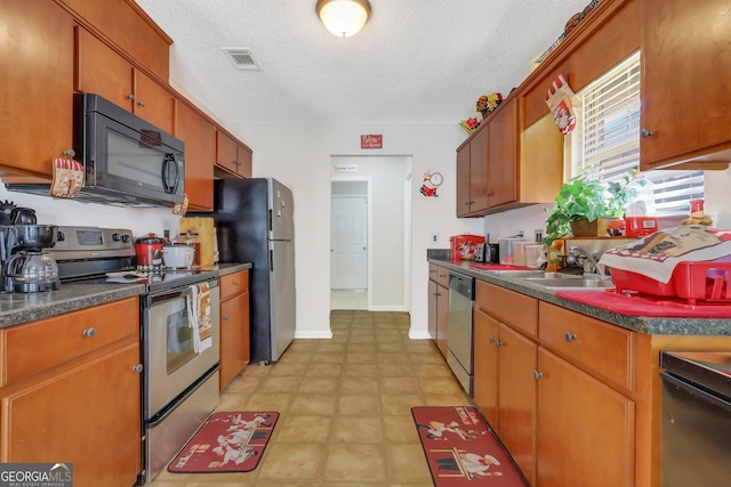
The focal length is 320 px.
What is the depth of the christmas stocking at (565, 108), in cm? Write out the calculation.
Edge pixels: (553, 80), (574, 128)
Real size ≈ 27.3 cm
Apparent size = √((574 - 553)² + (128 - 80)²) = 52 px
Depth = focal length × real size / apparent size = 320 × 27.3 / 52 = 168.0 cm
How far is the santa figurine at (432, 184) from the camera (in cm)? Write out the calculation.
Edge pixels: (431, 172), (431, 197)
Real size ≈ 27.7 cm
Apparent size = 197 - 172 = 25 px
Depth = focal length × real size / apparent size = 320 × 27.7 / 25 = 354.6 cm
